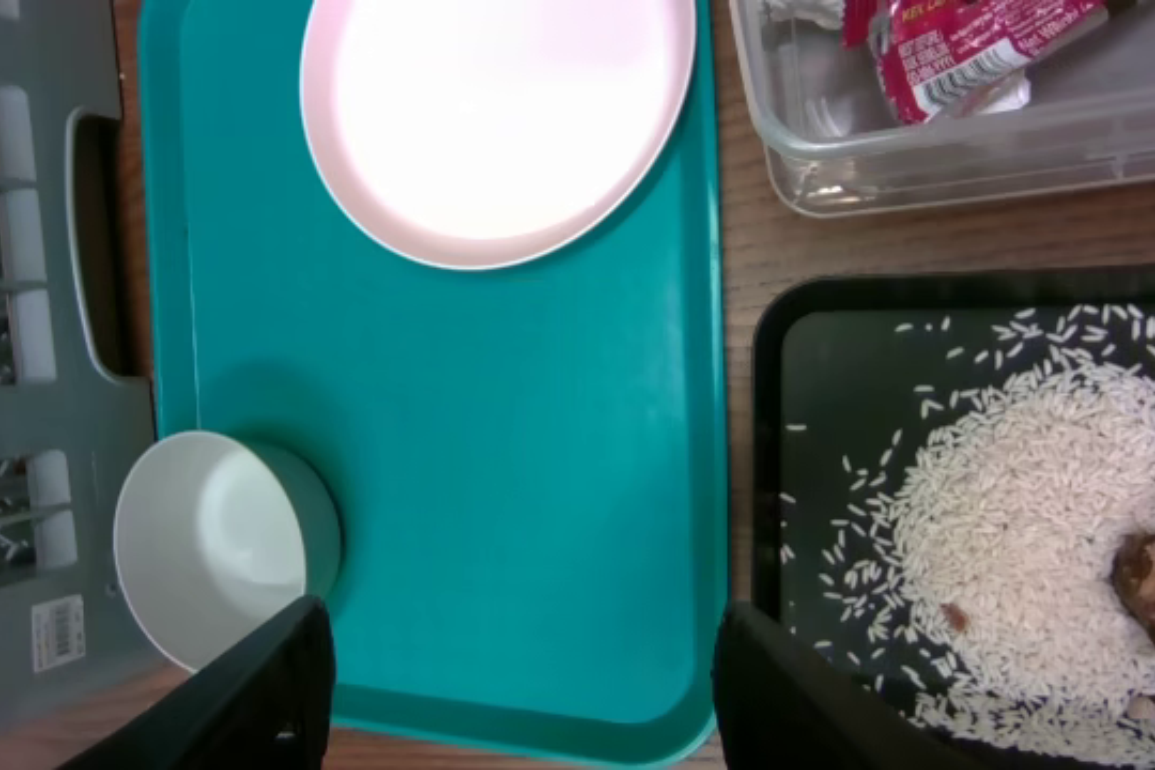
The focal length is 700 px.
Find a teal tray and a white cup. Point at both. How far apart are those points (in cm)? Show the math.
Teal tray: pixel (495, 403), depth: about 32.8 cm
White cup: pixel (223, 527), depth: about 38.2 cm
Gap across the image: about 16.7 cm
Depth gap = 38.2 - 32.8 = 5.4 cm
Total distance = sqrt(gap across the image^2 + depth gap^2) = sqrt(16.7^2 + 5.4^2) = 17.6 cm
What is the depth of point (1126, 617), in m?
0.24
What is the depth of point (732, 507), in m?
0.29
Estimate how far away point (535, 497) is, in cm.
32.3
